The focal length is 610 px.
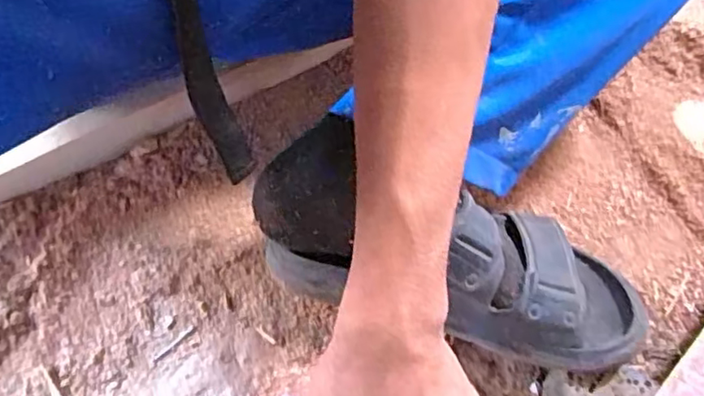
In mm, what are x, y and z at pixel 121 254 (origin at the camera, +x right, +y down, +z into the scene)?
(-186, 44, 506)

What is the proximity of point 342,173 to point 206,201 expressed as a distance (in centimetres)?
15.9

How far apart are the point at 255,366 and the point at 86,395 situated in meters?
0.12

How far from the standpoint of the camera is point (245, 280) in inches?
19.72

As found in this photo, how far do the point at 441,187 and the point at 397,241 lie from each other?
3.4cm

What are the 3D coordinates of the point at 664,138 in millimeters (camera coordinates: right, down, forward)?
(294, -57, 567)

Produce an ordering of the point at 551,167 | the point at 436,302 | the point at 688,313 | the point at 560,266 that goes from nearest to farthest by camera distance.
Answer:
the point at 436,302, the point at 560,266, the point at 688,313, the point at 551,167

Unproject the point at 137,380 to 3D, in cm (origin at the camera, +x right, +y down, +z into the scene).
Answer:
(-15.8, 13.4, 47.0)

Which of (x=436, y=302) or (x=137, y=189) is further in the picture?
(x=137, y=189)

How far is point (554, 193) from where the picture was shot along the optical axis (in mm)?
536

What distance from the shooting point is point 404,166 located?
283mm

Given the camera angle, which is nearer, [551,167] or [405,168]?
[405,168]

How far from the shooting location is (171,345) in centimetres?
48.1

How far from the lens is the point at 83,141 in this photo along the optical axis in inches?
19.91

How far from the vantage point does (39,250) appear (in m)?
0.49

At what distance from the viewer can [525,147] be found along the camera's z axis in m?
0.44

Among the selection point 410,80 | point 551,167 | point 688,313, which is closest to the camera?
point 410,80

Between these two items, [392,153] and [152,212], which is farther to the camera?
[152,212]

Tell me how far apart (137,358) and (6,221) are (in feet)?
0.50

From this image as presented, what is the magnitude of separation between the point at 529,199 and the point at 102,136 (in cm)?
36.5

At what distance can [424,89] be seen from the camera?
0.28 m

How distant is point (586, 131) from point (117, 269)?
433 millimetres

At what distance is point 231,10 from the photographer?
409 mm
